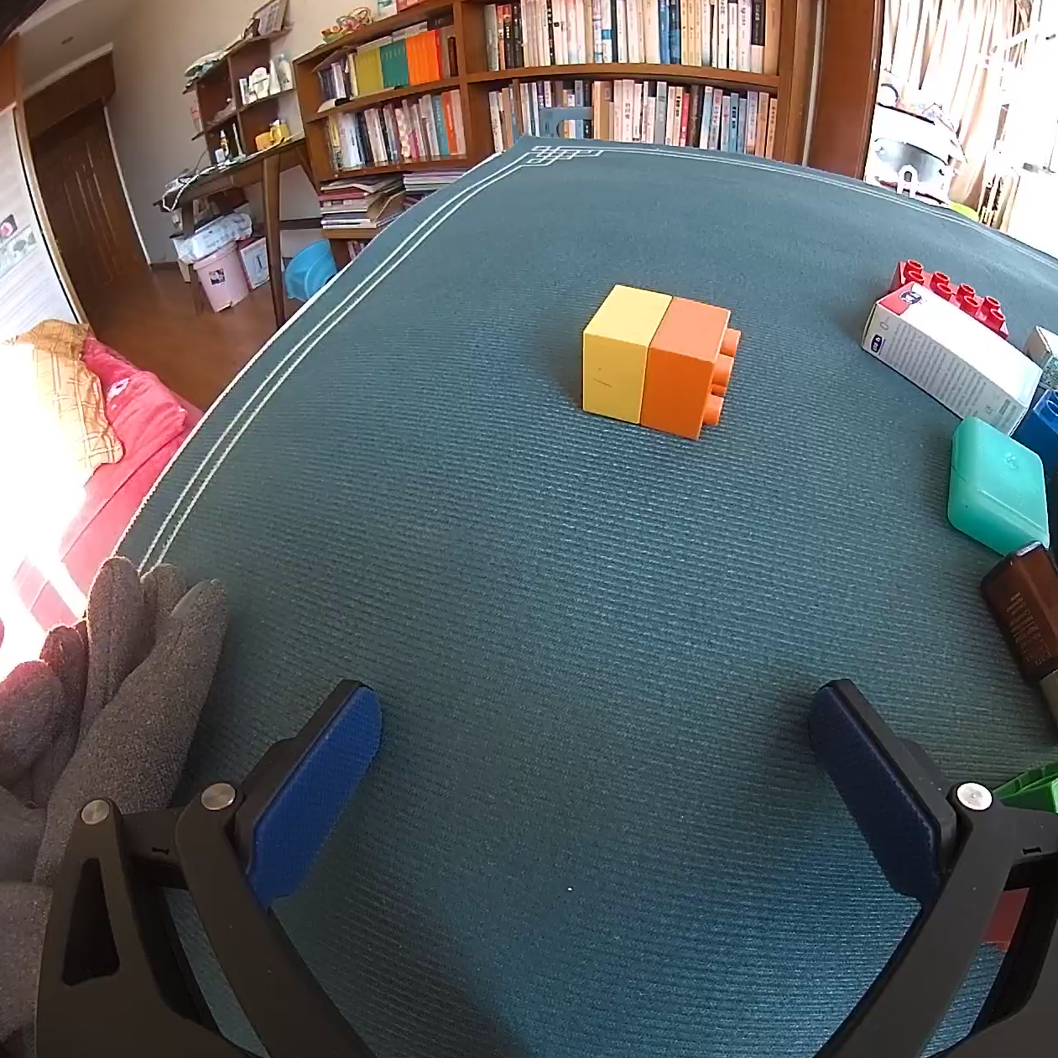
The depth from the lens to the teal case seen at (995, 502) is 0.12 m.
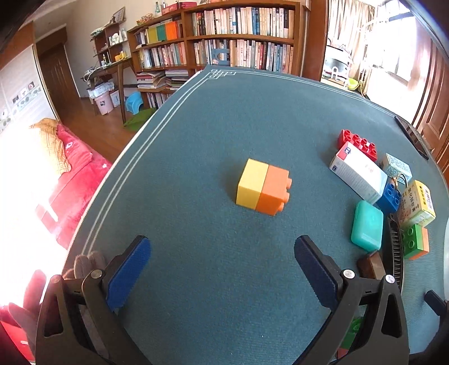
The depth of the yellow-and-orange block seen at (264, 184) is 0.14 m.
